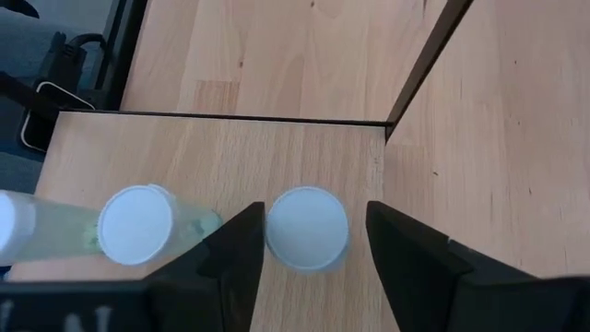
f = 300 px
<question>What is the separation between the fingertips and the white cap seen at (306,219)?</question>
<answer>16 millimeters</answer>
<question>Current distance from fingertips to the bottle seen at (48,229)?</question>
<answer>107 millimeters</answer>
